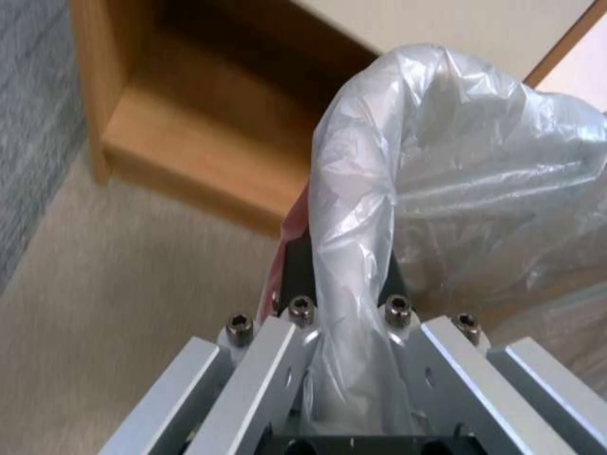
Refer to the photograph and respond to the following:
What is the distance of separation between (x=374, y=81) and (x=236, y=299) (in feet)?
1.148

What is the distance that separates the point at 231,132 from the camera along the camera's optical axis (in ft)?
1.442

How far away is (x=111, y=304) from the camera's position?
1.158 feet

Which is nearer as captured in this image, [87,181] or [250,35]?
[87,181]

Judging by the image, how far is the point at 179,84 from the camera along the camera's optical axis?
432mm

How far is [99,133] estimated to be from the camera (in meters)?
0.346

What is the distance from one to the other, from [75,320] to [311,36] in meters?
0.487

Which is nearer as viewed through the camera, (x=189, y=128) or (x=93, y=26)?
(x=93, y=26)

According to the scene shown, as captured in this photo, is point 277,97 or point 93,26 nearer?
point 93,26

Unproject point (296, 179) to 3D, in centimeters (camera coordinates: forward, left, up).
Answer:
(45.8, 0.9, 5.2)

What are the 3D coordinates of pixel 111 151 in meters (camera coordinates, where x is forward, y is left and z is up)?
(0.366, 0.227, 0.066)

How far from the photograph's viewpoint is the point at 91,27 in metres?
0.277

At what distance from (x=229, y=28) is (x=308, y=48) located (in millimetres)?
146

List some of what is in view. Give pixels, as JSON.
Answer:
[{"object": "garbage bag", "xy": [442, 157]}]

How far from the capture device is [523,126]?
0.404 feet

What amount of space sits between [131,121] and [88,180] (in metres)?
0.087

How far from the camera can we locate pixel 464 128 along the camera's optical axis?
0.408ft

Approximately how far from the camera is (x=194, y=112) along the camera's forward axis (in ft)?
1.393
